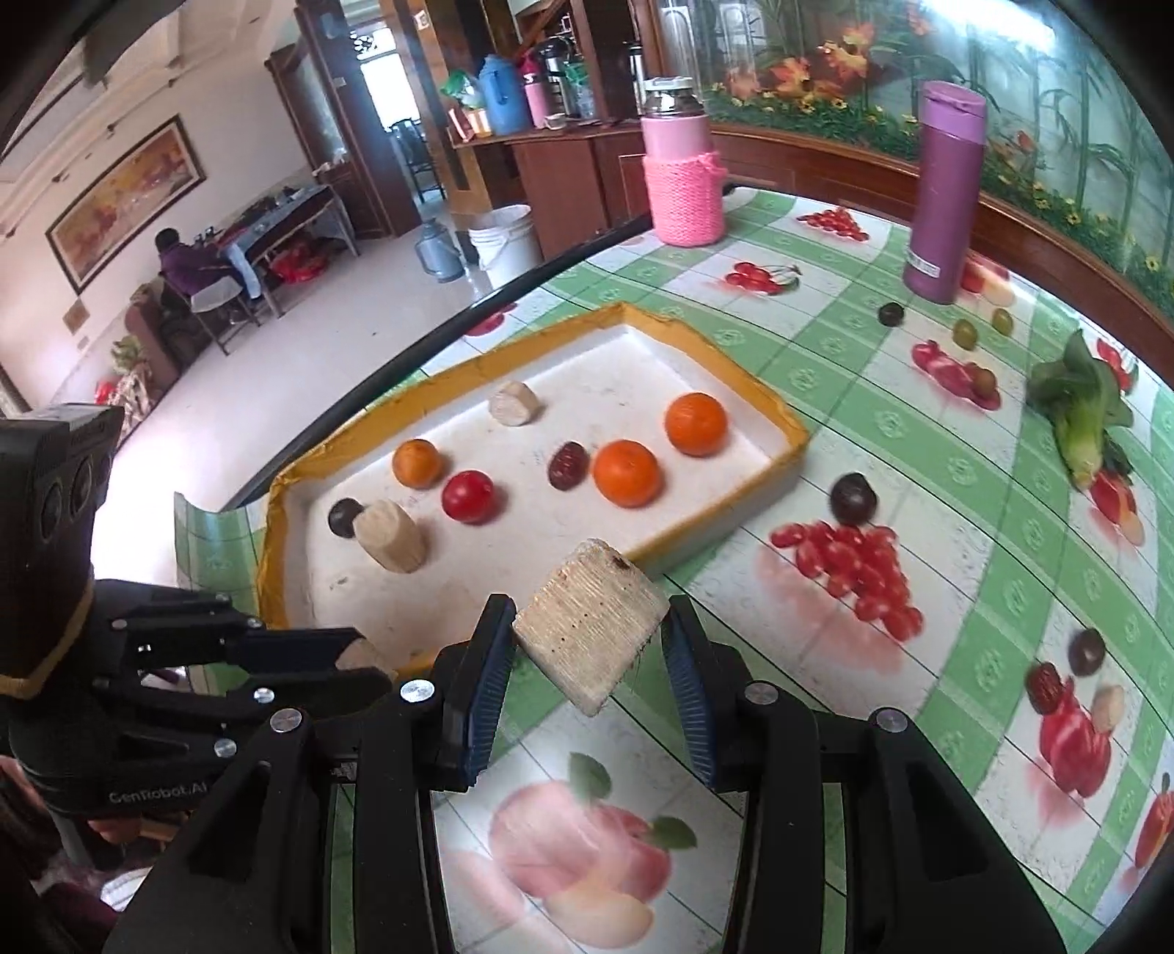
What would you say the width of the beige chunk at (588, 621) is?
About 33 mm.
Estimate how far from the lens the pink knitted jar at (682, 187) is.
About 358 mm.
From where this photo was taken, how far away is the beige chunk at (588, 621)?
About 99 mm.
